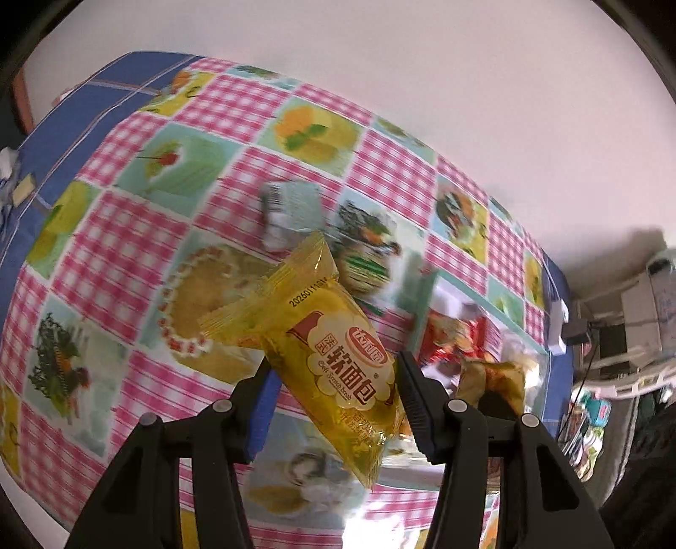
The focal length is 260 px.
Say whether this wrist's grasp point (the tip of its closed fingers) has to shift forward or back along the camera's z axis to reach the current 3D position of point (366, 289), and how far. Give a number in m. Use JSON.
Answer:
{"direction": "forward", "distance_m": 0.106}

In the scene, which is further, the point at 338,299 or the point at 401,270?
the point at 401,270

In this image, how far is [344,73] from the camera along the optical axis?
11.49 inches

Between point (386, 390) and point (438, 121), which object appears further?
point (438, 121)

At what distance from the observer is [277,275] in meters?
0.117

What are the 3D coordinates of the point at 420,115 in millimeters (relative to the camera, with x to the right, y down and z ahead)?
(131, -275, 325)

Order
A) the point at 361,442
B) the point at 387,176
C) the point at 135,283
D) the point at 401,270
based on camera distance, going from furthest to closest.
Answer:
the point at 387,176, the point at 401,270, the point at 135,283, the point at 361,442

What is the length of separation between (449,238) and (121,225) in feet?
1.296

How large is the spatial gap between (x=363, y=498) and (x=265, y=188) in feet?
1.039

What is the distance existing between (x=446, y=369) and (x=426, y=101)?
0.379m

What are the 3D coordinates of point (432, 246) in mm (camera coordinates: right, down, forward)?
(122, -56, 314)

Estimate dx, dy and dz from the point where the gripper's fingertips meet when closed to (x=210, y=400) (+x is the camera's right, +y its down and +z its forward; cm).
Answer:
(-10.2, 5.5, 4.8)

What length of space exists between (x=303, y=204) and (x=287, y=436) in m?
0.207

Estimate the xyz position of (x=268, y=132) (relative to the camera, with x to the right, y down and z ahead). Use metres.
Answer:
(-0.084, -0.194, 0.270)

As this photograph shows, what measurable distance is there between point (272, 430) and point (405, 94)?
45.6cm

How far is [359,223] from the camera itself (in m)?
0.280

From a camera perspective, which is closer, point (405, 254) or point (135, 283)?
point (135, 283)

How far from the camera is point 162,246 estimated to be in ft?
0.643

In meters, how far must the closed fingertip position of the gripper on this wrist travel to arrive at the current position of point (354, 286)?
0.111

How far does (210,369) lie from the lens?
7.34 inches

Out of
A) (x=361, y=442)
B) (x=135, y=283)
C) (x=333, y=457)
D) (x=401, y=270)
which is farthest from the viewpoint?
(x=401, y=270)

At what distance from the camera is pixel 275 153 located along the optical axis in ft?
0.873

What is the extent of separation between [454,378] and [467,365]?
145mm

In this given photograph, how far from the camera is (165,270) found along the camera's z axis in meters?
0.192

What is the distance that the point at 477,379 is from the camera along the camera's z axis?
13.6 centimetres

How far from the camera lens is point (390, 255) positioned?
28.4 cm

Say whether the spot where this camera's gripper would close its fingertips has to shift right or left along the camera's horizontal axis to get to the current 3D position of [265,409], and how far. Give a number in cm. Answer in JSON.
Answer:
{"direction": "left", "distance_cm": 2.4}
